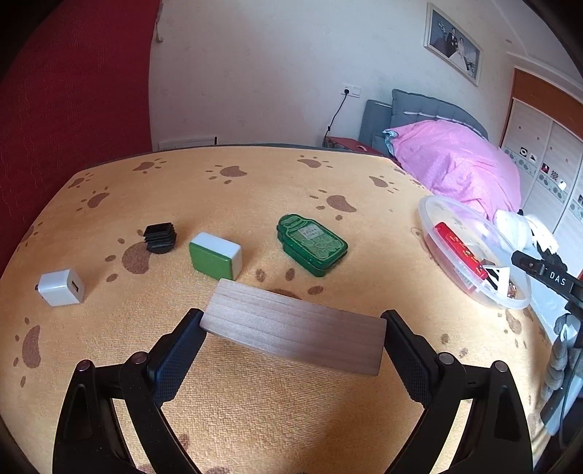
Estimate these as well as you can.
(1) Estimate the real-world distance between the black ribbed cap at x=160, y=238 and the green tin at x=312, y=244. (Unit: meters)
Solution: That's roughly 0.134 m.
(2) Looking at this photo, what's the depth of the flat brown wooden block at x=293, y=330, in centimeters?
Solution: Maybe 10.0 cm.
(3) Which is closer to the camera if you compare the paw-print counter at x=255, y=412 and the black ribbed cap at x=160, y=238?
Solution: The paw-print counter.
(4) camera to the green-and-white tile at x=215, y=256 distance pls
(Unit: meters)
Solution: The camera is 0.157 m from the green-and-white tile at x=215, y=256.
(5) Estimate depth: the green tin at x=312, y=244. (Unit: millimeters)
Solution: It's 193 mm away.
